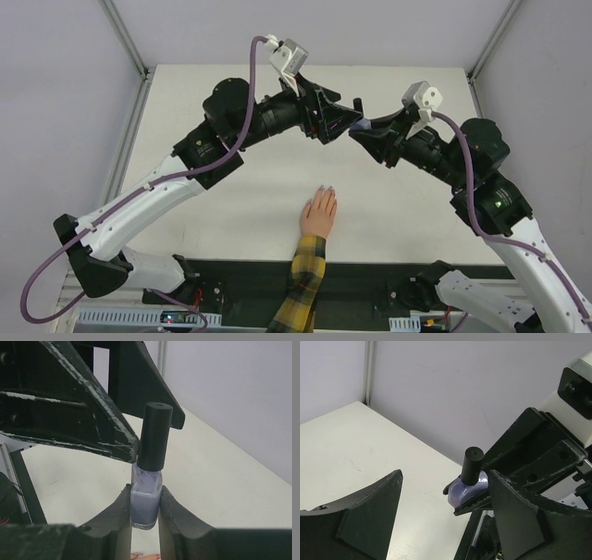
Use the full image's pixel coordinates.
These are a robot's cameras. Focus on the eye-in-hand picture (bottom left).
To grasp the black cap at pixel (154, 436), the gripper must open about 1.4 cm.
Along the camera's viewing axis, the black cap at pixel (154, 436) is 10.6 cm out.
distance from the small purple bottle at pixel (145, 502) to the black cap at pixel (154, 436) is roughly 3.7 cm
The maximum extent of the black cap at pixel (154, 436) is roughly 3.7 cm.
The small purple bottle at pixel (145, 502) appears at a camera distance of 11.2 cm.
